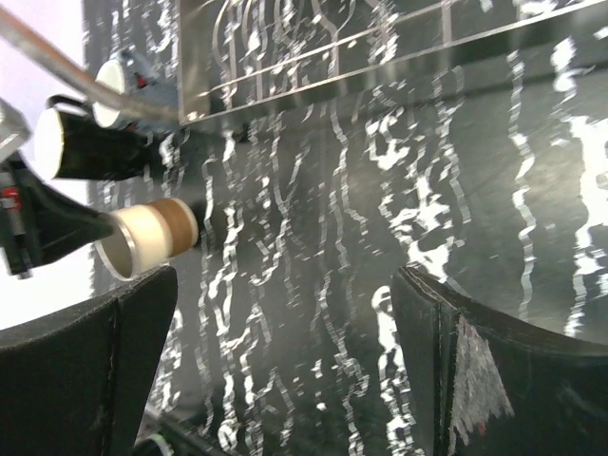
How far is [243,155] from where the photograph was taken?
392 mm

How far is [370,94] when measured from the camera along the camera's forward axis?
0.297m

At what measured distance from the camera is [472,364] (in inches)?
3.30

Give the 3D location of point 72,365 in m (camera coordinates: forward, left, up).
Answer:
(0.078, 0.049, -0.028)

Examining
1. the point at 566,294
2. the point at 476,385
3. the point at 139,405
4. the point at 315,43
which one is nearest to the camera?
the point at 476,385

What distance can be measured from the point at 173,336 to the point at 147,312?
406mm

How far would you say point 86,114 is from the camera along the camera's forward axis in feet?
1.534

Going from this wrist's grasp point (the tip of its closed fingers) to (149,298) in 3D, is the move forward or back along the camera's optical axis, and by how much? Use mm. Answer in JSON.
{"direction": "back", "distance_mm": 29}

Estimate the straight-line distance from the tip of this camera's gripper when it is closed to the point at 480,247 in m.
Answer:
0.161

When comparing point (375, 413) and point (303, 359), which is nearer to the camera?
point (375, 413)

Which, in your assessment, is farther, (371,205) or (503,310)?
(371,205)

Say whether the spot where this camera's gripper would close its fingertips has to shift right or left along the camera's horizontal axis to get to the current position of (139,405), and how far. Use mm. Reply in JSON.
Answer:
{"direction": "left", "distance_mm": 42}

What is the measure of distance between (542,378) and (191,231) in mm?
405

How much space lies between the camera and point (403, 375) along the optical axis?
0.943 ft

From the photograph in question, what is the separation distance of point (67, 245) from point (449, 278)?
0.355 metres

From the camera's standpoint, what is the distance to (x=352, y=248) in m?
0.313

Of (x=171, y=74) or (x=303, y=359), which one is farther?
(x=171, y=74)

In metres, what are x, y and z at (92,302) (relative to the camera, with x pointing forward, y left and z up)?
(0.100, 0.057, -0.019)

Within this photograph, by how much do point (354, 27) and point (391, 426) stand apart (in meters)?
0.324

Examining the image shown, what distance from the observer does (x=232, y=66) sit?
1.310 feet

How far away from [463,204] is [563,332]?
0.098 metres

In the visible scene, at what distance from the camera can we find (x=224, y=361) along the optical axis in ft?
1.395

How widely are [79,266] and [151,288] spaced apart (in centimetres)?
66.1

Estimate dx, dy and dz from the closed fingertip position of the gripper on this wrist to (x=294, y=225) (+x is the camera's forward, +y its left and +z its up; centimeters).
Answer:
(20.2, 0.1, 2.2)

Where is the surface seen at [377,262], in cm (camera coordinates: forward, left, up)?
(29.8, -5.8, -2.5)

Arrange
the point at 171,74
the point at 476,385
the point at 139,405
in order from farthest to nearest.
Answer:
the point at 171,74, the point at 139,405, the point at 476,385

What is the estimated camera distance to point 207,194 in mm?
433
